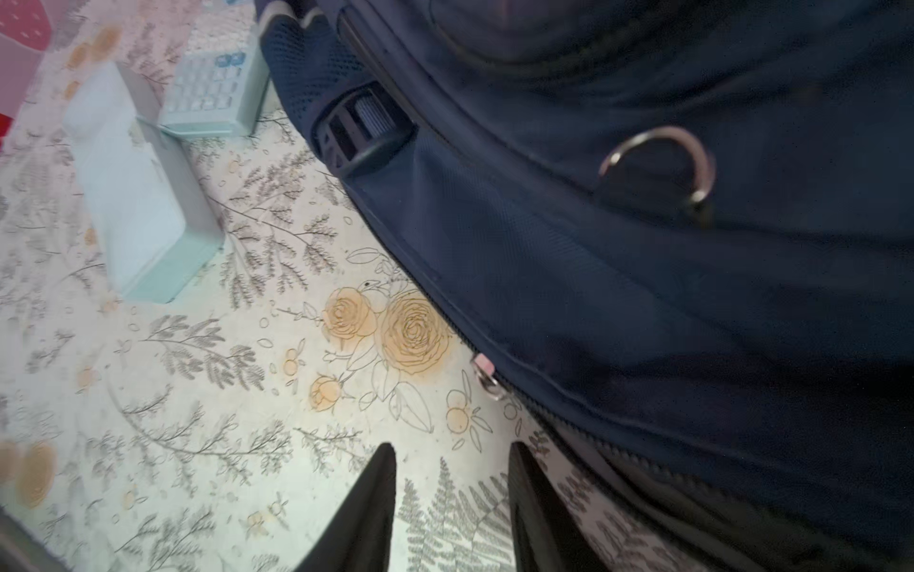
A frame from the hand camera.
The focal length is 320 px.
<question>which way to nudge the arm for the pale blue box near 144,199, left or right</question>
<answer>left</answer>
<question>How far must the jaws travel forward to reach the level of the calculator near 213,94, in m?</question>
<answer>0.188 meters</answer>
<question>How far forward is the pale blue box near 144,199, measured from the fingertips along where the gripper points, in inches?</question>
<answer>5.7 inches</answer>
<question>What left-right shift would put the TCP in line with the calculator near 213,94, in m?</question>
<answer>0.160 meters left</answer>
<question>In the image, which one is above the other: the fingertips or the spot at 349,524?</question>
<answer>the fingertips</answer>
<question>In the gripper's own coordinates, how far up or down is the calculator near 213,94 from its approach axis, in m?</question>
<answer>0.094 meters up</answer>
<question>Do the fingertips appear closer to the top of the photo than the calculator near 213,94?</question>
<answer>no</answer>
